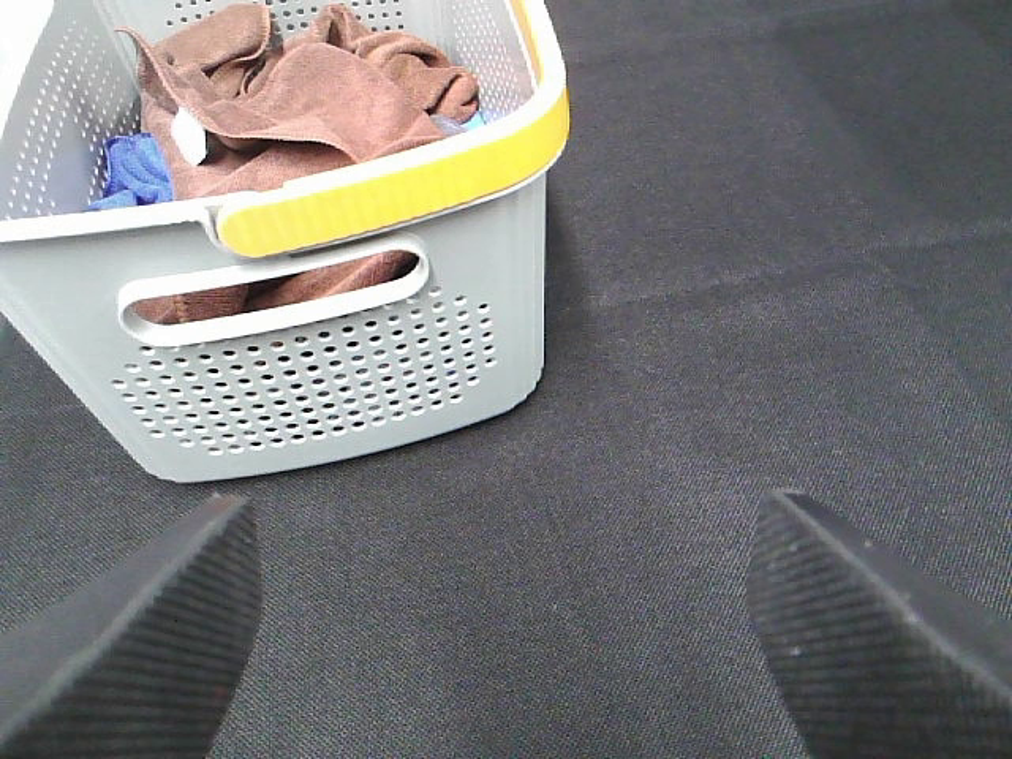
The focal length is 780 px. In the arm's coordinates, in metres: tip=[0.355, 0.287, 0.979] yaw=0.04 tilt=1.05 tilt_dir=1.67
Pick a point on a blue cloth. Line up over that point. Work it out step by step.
Blue cloth: at (138, 169)
Where the gripper would land: below the picture
Gap right in the picture ≈ -0.234 m
Gap up in the picture ≈ 0.332 m
Picture right, in the arm's axes = (cos(yaw), sin(yaw)) = (cos(0.04), sin(0.04)) = (0.999, 0.040)
Picture up, in the arm's axes = (-sin(yaw), cos(yaw)) = (-0.040, 0.999)
Move = gap right · picture right + gap up · picture up = -0.234 · (0.999, 0.040) + 0.332 · (-0.040, 0.999) = (-0.247, 0.322) m
Target = tip + move = (0.355, 0.287) + (-0.247, 0.322) = (0.108, 0.609) m
Distance to move = √((-0.247)² + 0.322²) = 0.406 m
Lined up before the move (within 0.02 m)? 0.406 ≥ 0.02, so no
